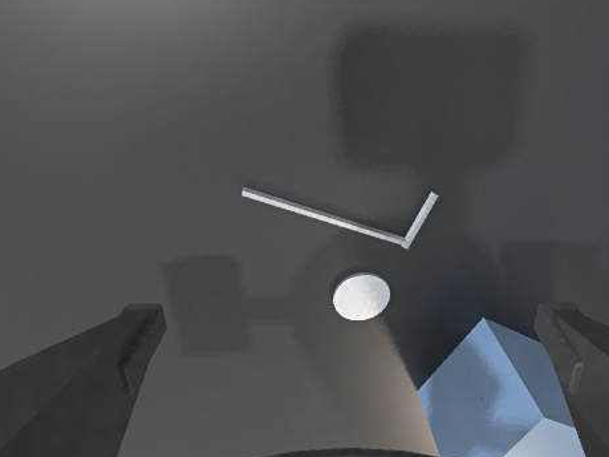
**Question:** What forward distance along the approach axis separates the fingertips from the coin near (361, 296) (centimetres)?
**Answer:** It's 5.7 centimetres.

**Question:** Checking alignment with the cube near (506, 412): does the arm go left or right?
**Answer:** Confirmed: right.

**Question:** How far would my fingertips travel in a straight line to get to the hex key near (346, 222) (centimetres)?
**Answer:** Estimated at 5.3 centimetres.

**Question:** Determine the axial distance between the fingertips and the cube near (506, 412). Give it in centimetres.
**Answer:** Approximately 3.1 centimetres.

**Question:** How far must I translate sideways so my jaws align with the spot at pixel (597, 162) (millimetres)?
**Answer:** 93 millimetres to the right, approximately.

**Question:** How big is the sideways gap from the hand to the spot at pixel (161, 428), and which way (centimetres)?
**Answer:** Estimate: 8.2 centimetres to the left.

